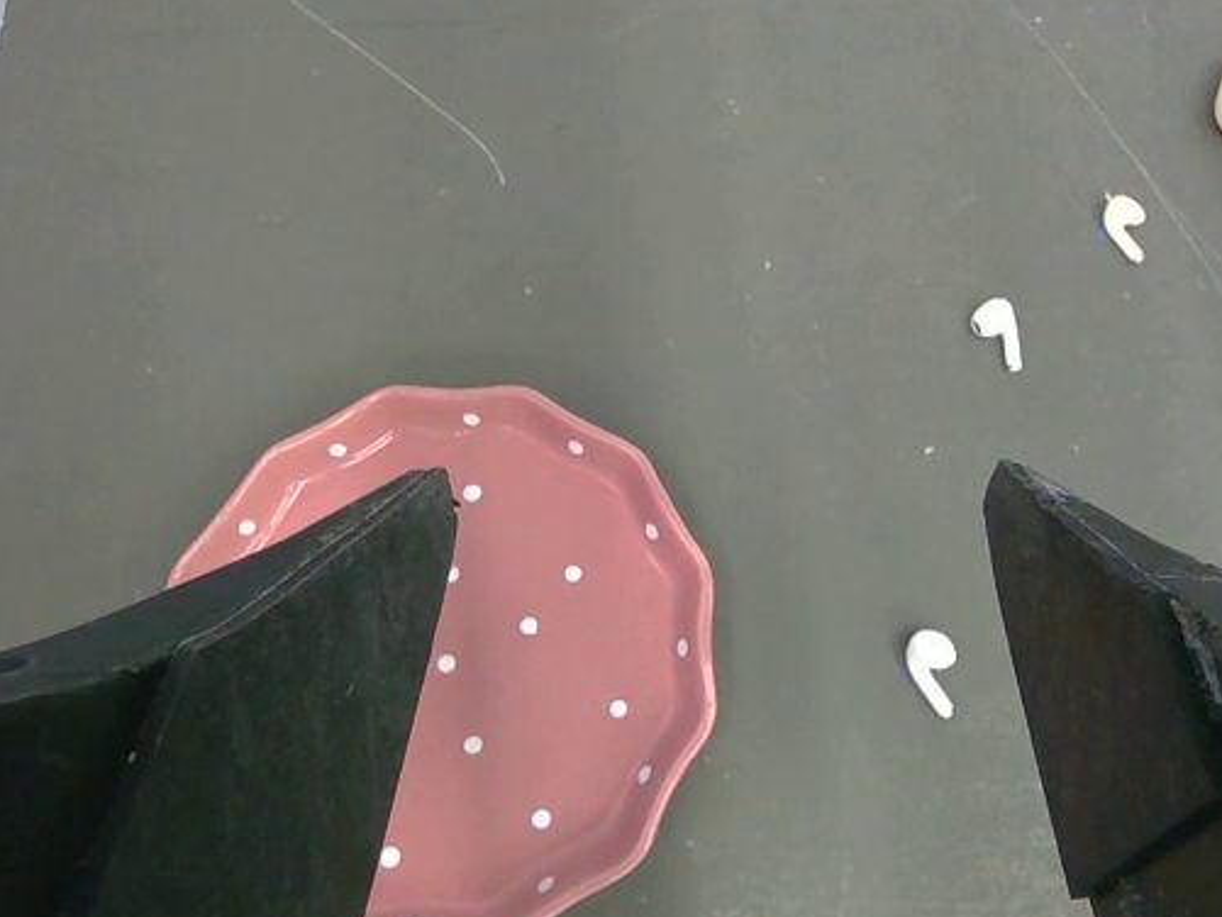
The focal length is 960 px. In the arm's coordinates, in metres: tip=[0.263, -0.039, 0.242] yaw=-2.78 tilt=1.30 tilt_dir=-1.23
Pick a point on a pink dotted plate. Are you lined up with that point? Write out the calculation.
Pink dotted plate: pixel (530, 637)
Going straight down, the gripper lands at: (684, 668)
Error right in the image ≈ -0.057 m
Error up in the image ≈ 0.011 m
Image right, in the arm's axes = (cos(yaw), sin(yaw)) = (cos(-2.78), sin(-2.78)) = (-0.935, -0.354)
Image up, in the arm's axes = (-sin(yaw), cos(yaw)) = (0.354, -0.935)
Move = error right × image right + error up × image up = -0.057 × (-0.935, -0.354) + 0.011 × (0.354, -0.935) = (0.057, 0.010) m
Target = tip + move = (0.263, -0.039) + (0.057, 0.010) = (0.320, -0.029) m
Distance to move = √(0.057² + 0.010²) = 0.058 m
Lined up (within 0.02 m)? 0.058 ≥ 0.02, so no
